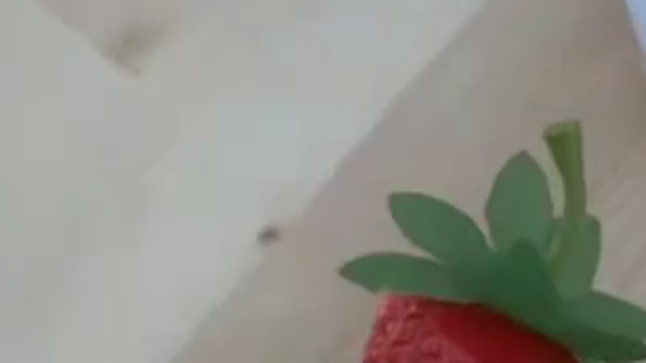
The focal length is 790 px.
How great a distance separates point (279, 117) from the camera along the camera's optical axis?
0.582 ft

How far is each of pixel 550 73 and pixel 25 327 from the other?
5.05 inches

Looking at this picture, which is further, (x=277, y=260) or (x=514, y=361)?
(x=277, y=260)

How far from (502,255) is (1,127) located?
128 mm

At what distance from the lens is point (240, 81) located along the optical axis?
0.587 feet

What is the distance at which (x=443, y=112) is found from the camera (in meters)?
0.17

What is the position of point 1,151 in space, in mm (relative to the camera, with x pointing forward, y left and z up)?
(181, 69, 6)

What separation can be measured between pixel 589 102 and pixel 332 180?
0.06 m

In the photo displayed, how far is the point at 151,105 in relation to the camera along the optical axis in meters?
0.18

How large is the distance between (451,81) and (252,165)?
48 mm

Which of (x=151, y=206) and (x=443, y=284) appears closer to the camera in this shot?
(x=443, y=284)

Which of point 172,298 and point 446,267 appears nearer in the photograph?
point 446,267

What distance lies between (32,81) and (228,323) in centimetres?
6.8

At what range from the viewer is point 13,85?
18.3 centimetres

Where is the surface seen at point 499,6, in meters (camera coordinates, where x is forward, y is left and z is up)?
(0.176, -0.040, 0.039)

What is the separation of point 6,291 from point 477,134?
10.9 cm

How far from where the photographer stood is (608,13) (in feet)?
0.57

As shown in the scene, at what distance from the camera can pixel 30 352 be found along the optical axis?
0.577 ft

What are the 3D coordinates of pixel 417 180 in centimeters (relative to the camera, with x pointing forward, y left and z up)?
(17.3, -2.1, 0.0)

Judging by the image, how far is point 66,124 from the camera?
0.593ft

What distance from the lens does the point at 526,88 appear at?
0.17m
